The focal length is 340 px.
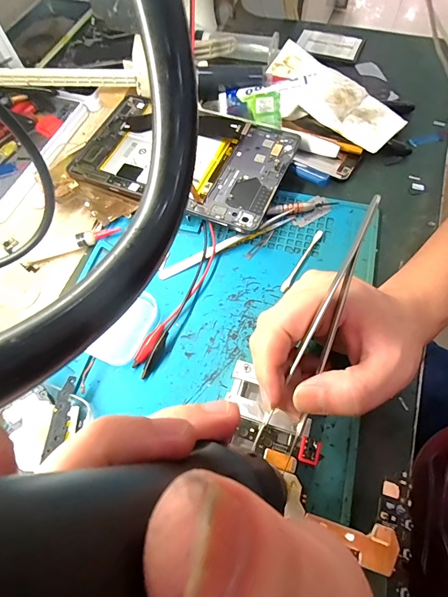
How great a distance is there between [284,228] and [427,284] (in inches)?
5.22

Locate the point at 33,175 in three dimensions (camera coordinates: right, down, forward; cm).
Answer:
(-19.6, -12.7, 35.1)

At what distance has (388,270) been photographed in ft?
0.967

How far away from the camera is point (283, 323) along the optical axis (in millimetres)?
175

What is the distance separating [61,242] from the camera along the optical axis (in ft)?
1.076

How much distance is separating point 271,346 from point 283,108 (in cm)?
29.3

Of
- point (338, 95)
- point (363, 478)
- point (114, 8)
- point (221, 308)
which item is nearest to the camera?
point (363, 478)

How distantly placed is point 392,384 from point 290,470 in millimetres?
83

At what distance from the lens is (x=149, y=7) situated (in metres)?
0.107

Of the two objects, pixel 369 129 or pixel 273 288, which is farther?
pixel 369 129

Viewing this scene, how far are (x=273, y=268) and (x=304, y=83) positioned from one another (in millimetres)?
214

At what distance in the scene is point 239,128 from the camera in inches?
13.37

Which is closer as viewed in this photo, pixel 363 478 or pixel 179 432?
pixel 179 432

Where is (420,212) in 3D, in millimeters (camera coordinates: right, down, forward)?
(185, -81, 319)

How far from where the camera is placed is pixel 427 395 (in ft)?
1.509

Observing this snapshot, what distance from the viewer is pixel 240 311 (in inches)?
11.16

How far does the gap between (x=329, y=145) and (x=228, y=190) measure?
0.118 meters

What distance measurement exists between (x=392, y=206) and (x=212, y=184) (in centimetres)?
17.2

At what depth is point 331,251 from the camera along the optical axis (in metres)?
0.306

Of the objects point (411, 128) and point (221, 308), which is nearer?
point (221, 308)

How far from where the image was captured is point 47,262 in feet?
1.047

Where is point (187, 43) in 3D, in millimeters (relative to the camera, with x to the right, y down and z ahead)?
(-12, -84, 112)

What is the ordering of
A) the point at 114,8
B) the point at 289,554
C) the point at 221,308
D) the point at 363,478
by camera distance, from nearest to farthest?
the point at 289,554
the point at 363,478
the point at 221,308
the point at 114,8
